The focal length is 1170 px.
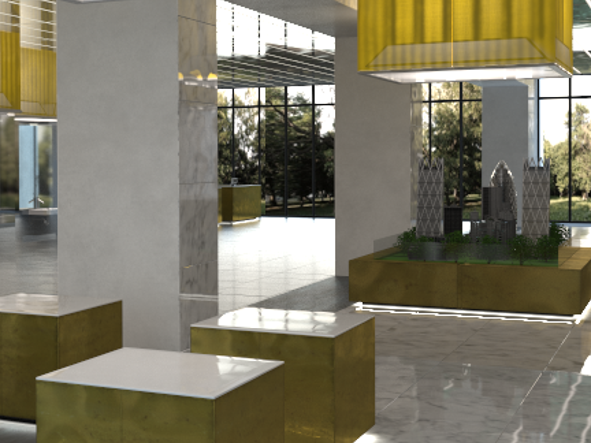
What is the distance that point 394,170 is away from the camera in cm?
2743

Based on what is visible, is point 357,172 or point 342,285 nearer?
point 342,285

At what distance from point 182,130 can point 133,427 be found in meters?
6.85

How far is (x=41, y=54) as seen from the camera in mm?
33525

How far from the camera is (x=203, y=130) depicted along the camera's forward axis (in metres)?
14.9

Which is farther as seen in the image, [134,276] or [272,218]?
[272,218]

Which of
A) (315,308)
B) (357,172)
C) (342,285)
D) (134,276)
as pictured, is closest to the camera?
(134,276)

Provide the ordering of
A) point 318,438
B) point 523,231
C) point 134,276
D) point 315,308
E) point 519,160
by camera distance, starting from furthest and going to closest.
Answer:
1. point 519,160
2. point 523,231
3. point 315,308
4. point 134,276
5. point 318,438

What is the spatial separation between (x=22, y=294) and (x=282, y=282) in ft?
44.6

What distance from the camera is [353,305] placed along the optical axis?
22335 mm

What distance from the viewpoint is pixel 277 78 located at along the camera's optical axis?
49.3m

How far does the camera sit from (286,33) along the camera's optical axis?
31451mm

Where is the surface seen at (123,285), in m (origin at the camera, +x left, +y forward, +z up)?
(2.04, 14.36, -0.79)

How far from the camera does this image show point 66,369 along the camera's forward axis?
8319 mm

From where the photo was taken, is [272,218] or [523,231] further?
[272,218]

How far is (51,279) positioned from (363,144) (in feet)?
24.9

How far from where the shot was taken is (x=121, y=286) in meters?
14.4

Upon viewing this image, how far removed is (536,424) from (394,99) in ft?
49.8

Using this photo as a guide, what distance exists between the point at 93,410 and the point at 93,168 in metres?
6.88

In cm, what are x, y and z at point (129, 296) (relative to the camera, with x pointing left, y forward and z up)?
(198, 1434, -92)

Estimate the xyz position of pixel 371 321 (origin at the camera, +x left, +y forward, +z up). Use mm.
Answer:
(-662, 11834, -950)

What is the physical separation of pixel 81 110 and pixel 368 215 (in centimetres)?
1390

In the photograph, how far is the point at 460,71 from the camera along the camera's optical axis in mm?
21927
